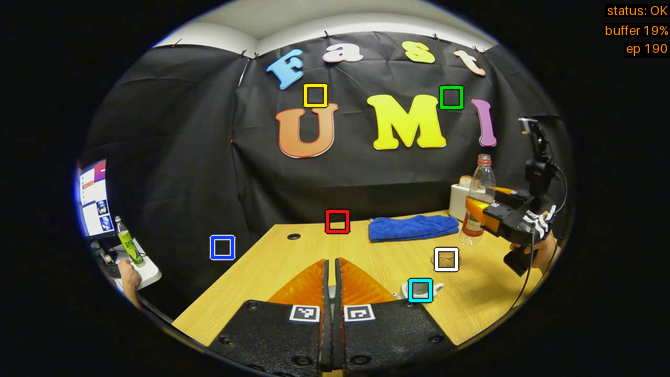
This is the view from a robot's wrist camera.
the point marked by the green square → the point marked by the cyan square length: 89 cm
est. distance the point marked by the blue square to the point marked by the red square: 57 cm
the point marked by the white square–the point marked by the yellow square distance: 90 cm
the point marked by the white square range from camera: 33 cm
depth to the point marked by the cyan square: 19 cm
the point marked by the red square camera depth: 74 cm
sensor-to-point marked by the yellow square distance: 69 cm
